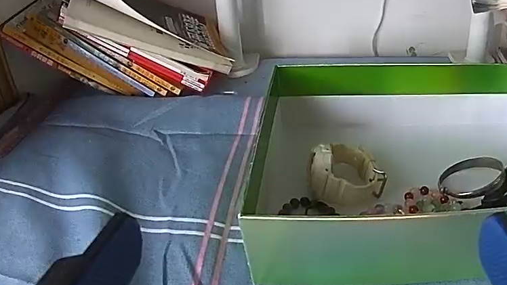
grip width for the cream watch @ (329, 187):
0.065 meters.
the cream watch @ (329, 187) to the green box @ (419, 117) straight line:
0.151 meters.
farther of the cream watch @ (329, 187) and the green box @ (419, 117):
The green box.
